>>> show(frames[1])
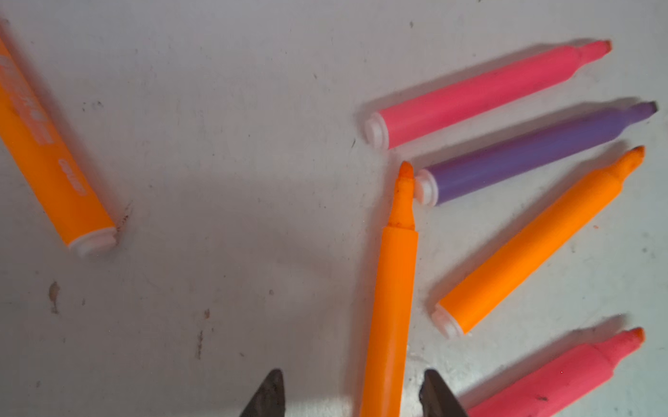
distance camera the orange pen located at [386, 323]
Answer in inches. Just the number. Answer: 4.8
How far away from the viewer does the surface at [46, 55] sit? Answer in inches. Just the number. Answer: 5.2
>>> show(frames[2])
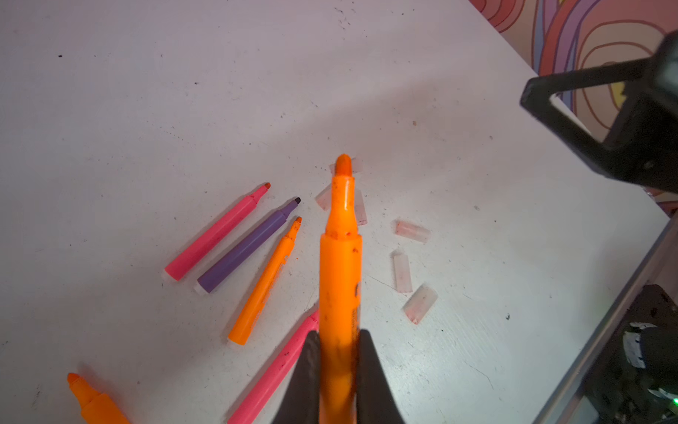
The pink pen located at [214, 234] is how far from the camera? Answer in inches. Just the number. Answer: 9.1
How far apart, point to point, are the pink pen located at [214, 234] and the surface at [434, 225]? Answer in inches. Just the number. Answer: 9.5
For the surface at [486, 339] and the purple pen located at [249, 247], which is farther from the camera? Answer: surface at [486, 339]
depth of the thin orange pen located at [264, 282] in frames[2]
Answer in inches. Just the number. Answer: 8.9
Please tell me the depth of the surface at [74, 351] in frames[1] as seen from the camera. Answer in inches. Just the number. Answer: 5.0
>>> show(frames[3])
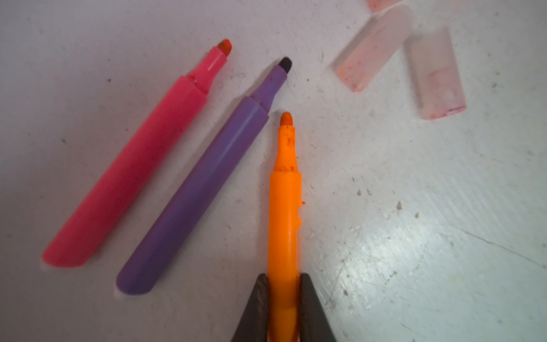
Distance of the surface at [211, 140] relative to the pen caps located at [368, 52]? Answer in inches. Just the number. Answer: 3.3
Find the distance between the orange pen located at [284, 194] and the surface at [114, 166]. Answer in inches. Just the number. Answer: 2.9
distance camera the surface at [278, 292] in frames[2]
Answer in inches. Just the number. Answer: 9.4
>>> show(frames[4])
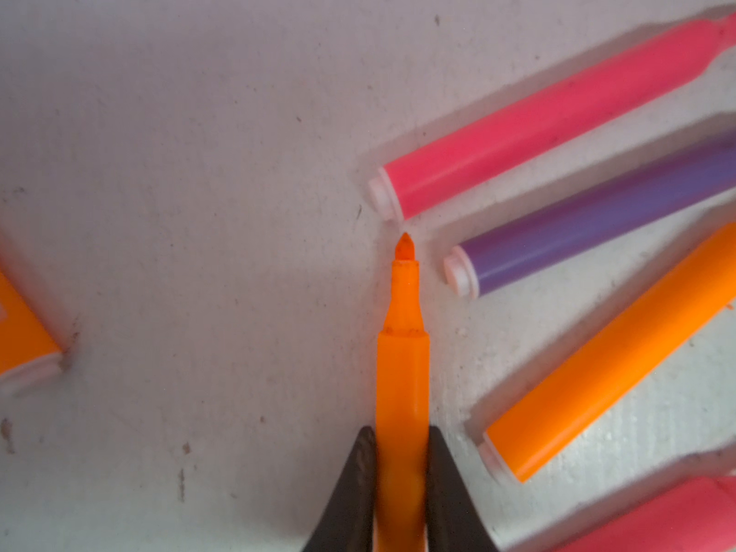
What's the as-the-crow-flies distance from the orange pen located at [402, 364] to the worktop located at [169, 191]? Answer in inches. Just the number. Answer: 3.3
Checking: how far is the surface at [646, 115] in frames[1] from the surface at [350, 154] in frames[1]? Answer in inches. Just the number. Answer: 5.4
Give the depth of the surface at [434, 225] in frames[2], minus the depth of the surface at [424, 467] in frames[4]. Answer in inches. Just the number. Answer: 8.7
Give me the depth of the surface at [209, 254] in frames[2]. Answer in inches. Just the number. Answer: 9.3
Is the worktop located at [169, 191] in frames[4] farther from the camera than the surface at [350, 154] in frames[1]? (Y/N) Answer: N
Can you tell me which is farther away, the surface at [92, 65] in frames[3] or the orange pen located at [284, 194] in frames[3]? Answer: surface at [92, 65] in frames[3]
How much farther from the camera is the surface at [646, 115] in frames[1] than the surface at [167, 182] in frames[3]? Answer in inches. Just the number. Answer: 1.4
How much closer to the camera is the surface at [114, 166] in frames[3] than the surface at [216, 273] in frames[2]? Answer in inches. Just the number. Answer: 5.0
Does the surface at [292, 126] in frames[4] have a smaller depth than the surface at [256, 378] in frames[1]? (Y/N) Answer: Y
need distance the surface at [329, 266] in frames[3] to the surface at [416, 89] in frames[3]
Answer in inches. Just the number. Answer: 3.6
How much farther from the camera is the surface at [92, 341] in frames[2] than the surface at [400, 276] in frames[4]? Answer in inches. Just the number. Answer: 4.3
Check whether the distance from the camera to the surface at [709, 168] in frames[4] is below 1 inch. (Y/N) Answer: N
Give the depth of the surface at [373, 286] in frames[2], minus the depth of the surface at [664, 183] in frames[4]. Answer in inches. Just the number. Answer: 7.4
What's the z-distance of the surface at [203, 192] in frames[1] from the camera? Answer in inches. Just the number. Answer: 5.2
